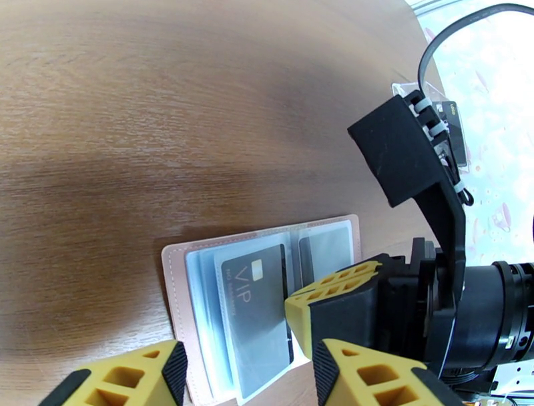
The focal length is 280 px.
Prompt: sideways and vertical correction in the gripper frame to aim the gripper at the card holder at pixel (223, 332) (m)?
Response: 0.019 meters to the left and 0.044 meters down

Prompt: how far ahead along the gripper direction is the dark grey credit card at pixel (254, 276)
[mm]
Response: 67 millimeters

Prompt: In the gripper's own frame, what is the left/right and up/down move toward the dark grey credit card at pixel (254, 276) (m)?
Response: 0.001 meters to the left and 0.023 meters down

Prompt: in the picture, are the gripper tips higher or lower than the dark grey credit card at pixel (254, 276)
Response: lower

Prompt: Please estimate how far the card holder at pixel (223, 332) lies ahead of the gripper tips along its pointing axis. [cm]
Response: 4.2 centimeters

